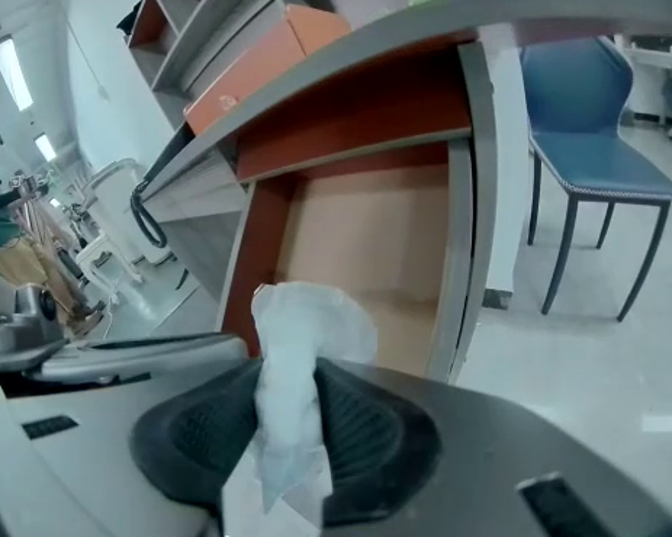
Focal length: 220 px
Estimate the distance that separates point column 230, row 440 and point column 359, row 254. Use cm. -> 16.5 centimeters
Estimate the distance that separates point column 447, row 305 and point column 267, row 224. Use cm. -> 19.1 centimeters
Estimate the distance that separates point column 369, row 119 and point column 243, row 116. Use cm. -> 7.6 centimeters
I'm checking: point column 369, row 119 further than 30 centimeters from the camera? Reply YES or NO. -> NO
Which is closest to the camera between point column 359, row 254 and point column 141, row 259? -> point column 359, row 254
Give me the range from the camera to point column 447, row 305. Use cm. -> 10.6 centimeters
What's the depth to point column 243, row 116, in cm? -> 9.4 centimeters
